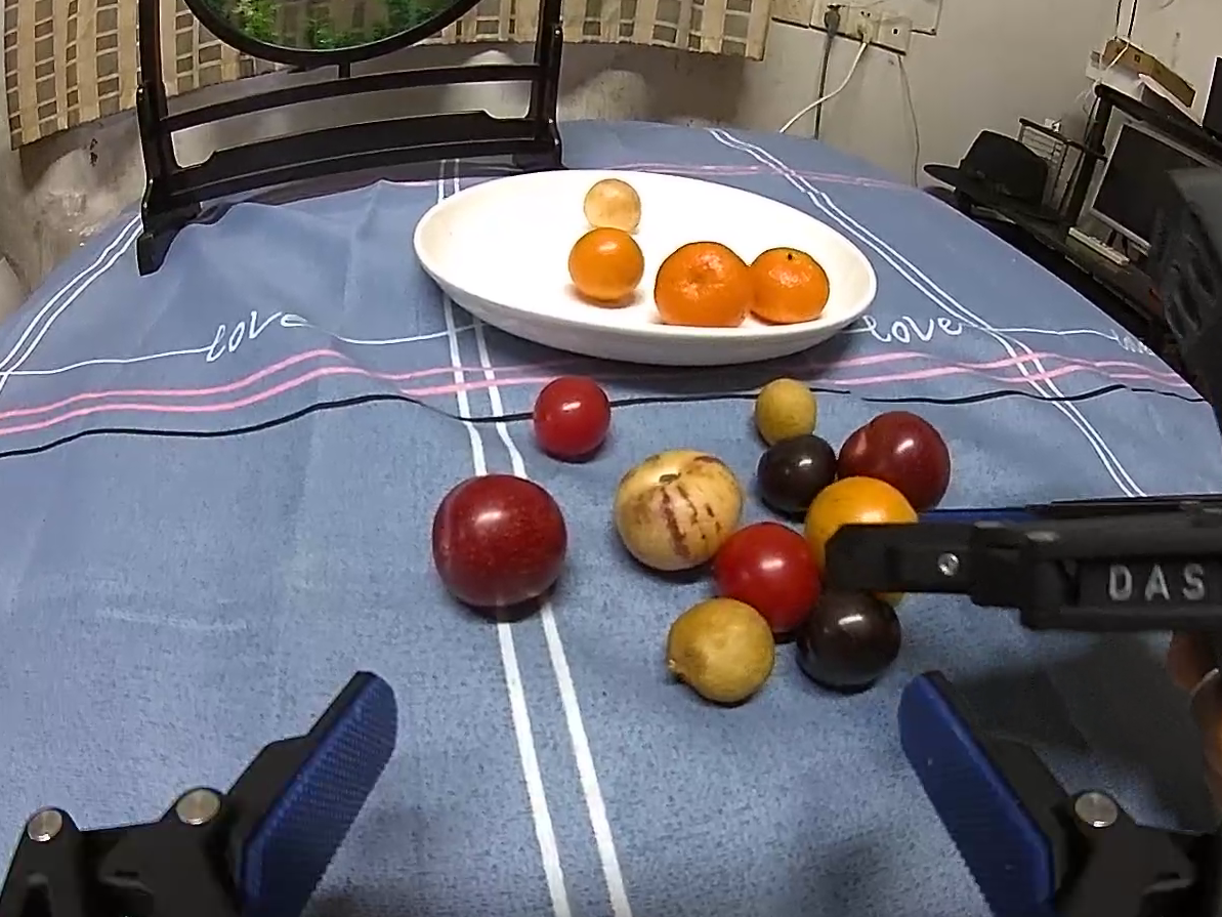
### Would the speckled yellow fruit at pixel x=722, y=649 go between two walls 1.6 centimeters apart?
no

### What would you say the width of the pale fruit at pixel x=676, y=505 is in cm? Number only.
3.6

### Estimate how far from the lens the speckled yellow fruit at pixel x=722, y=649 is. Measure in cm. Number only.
15.5

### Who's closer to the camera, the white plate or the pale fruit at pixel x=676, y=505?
pale fruit

